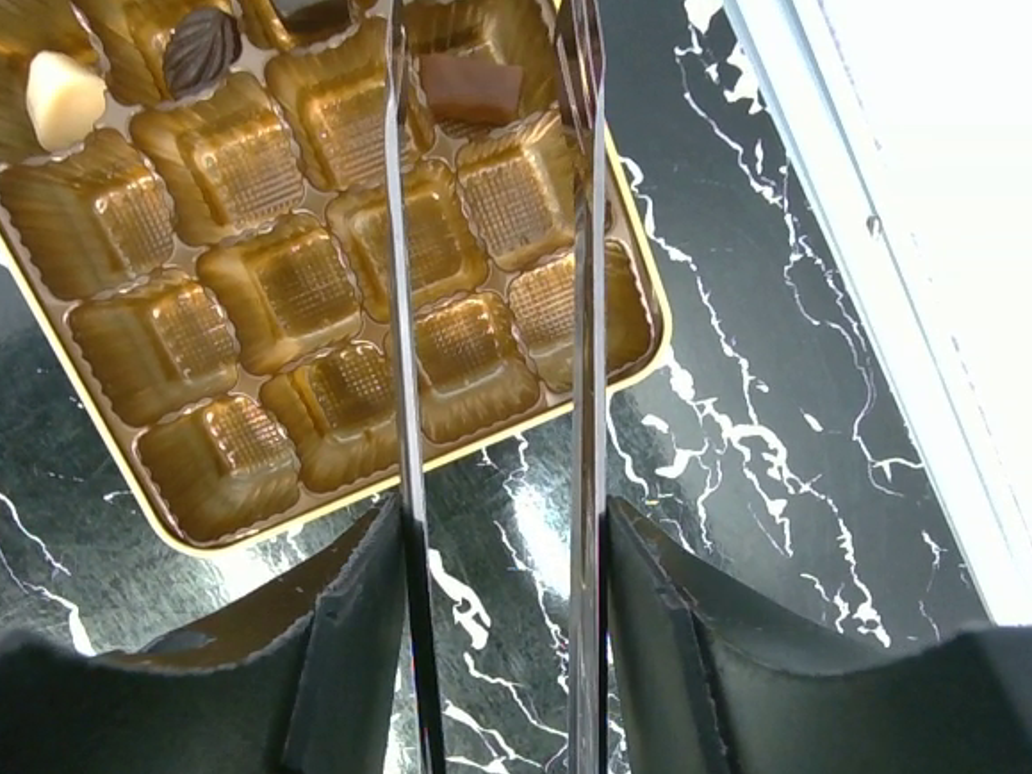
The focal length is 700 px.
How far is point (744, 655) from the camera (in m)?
0.065
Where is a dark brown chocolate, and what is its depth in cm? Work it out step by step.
Pixel: (205, 43)
Opposite edges: (165, 66), (238, 29)
Apparent span = sqrt((238 - 165)^2 + (66 - 29)^2) = 82 px
Real span ≈ 2.7 cm
Distance from the camera = focal length * real span / apparent span = 700 * 2.7 / 82 = 23.0 cm
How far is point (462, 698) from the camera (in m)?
0.308
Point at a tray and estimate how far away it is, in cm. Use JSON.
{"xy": [196, 248], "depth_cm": 21.4}
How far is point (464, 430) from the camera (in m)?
0.236
